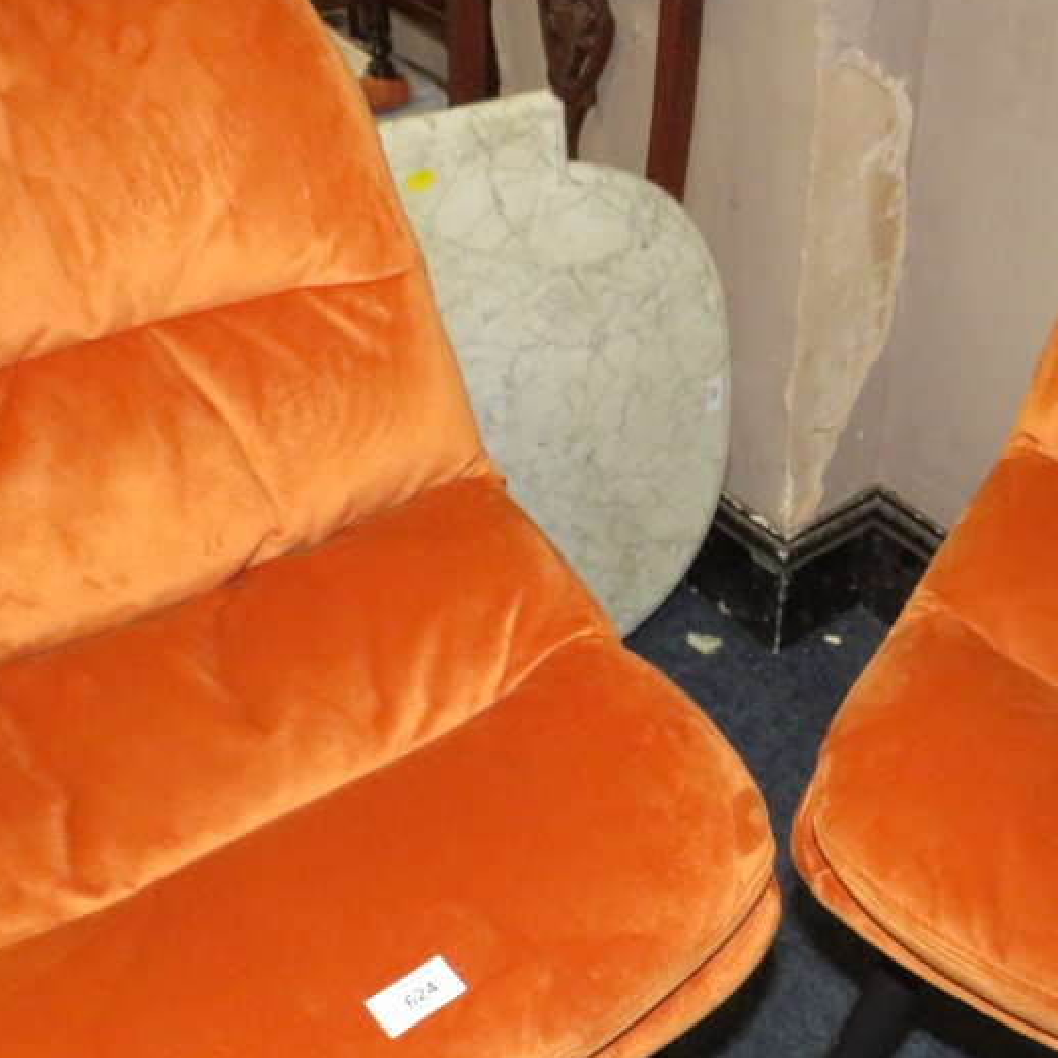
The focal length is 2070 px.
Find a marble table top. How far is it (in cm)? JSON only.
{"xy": [573, 338], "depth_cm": 151.8}
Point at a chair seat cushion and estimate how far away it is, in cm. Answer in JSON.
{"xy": [254, 910], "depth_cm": 106.6}
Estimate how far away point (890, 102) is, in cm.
151.2
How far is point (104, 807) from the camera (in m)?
1.111
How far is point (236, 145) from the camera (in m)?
1.159
